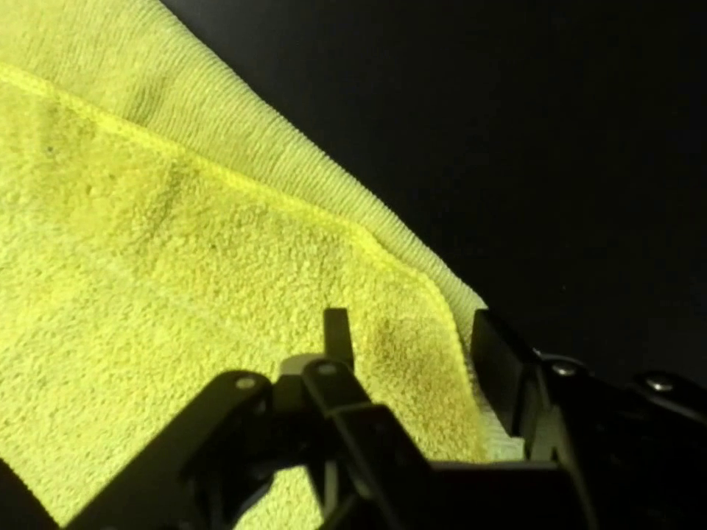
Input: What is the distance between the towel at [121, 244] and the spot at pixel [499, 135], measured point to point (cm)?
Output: 14.3 centimetres
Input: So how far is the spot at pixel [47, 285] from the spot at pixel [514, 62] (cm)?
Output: 19.1 centimetres
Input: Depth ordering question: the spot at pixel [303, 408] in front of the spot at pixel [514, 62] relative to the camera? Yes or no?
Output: yes
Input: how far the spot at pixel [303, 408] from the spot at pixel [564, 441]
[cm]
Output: 5.2 centimetres
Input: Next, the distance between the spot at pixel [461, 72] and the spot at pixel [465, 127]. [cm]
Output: 1.8 centimetres
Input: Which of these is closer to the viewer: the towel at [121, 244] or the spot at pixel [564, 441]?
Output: the spot at pixel [564, 441]
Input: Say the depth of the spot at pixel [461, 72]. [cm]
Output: 18.8 centimetres
